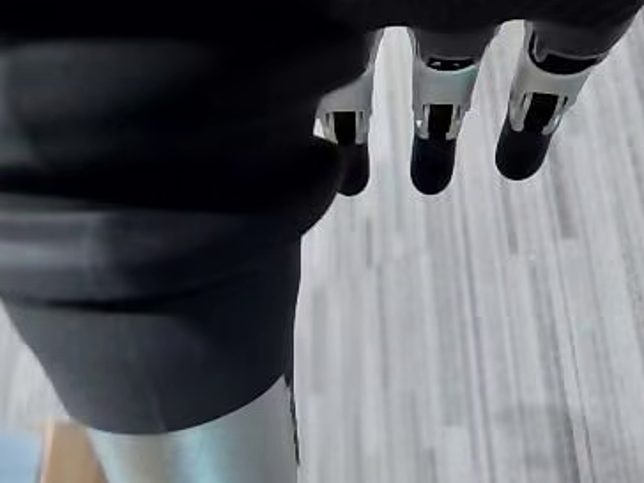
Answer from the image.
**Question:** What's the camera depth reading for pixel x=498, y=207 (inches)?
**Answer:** 29.5 inches

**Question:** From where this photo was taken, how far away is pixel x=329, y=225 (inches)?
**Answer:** 39.1 inches

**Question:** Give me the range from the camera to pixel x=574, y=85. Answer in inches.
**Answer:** 4.6 inches

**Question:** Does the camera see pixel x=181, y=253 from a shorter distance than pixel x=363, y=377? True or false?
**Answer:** true

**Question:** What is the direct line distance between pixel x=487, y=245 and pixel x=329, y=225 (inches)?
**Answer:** 13.2 inches

